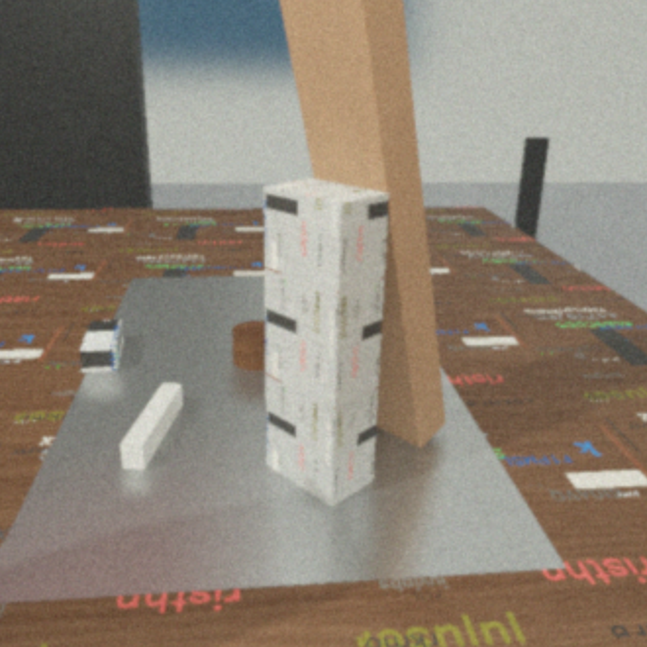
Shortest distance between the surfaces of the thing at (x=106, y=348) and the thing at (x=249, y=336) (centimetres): 8.2
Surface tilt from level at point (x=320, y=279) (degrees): 90
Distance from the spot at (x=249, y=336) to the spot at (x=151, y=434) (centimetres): 12.1
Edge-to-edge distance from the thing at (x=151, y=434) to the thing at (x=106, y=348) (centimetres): 6.2
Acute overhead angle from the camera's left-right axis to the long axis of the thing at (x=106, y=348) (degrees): 79
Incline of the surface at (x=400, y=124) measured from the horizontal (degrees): 90
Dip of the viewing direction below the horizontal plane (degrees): 22
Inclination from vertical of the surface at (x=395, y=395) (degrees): 16
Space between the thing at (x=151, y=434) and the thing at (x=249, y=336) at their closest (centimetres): 6.2
